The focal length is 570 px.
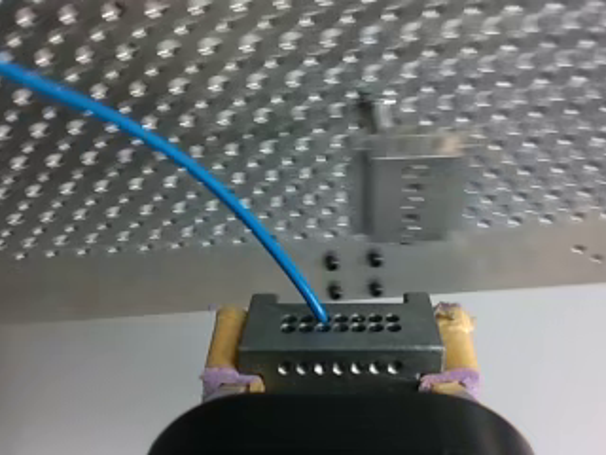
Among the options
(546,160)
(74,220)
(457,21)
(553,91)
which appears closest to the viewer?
(457,21)

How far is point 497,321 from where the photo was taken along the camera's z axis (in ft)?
2.425

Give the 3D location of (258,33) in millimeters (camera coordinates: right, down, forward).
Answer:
(-21, -93, 279)

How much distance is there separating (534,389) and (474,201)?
0.424 m

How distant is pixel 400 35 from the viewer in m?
0.279

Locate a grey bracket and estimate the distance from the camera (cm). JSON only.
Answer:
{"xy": [409, 190], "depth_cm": 19.7}

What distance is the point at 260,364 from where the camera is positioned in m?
0.110

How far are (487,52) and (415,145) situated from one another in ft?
0.403

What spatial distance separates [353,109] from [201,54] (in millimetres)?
82

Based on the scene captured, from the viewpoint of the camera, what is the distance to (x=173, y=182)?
0.340 metres

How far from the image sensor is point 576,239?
369 mm

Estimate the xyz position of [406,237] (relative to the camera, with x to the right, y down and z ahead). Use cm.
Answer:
(3.8, 0.4, 21.0)

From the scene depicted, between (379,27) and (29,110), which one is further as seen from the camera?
(29,110)

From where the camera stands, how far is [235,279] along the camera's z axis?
0.393m

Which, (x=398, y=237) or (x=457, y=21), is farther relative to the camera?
(x=457, y=21)

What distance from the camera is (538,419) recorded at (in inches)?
25.38

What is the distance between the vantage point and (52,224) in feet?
1.173

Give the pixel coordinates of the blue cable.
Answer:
(171, 150)

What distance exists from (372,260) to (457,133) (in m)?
0.105

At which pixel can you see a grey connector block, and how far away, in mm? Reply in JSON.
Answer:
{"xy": [339, 342], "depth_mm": 109}
